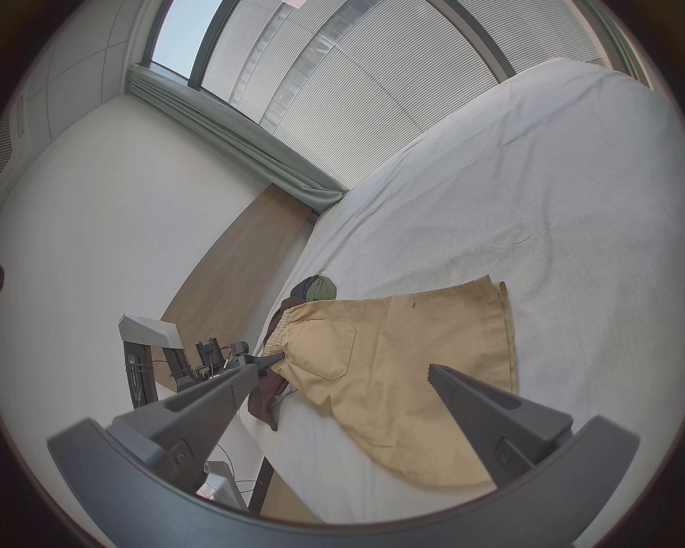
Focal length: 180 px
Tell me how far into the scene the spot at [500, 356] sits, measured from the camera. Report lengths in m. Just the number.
0.160
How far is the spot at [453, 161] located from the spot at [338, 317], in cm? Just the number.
54.8
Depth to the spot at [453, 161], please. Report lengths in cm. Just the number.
44.6
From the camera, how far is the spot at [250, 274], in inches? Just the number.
39.9
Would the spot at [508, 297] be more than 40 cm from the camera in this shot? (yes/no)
no
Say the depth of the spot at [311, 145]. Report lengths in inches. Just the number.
45.5
